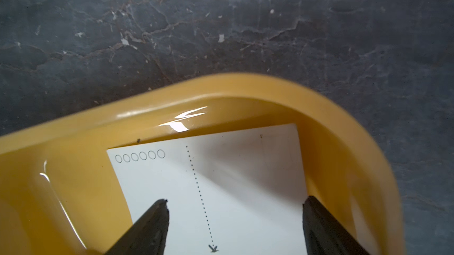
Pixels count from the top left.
**Quick check: fingertips to the loose postcard at pixel (230,178), along the approach axis, how far?**
0.028 metres.

**Sideways, where's the loose postcard at pixel (230,178) compared to the fingertips?**
Left by 0.003 metres.

